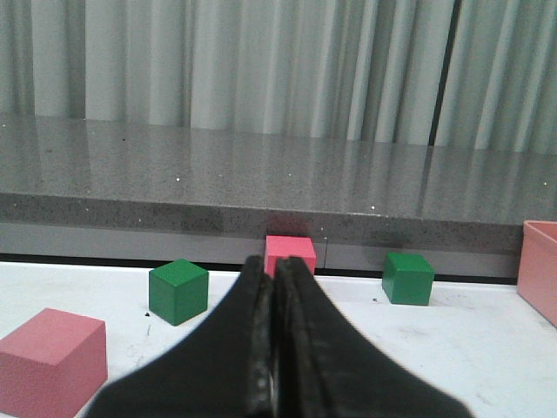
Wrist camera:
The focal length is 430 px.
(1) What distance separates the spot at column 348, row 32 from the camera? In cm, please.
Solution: 115.0 centimetres
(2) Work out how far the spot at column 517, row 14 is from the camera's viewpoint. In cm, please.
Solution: 113.1 centimetres
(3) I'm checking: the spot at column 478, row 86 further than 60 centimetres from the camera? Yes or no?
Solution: yes
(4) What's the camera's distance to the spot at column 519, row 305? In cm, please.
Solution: 56.4 centimetres
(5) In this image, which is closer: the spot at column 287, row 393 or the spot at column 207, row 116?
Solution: the spot at column 287, row 393
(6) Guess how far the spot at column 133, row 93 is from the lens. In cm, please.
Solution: 115.7 centimetres
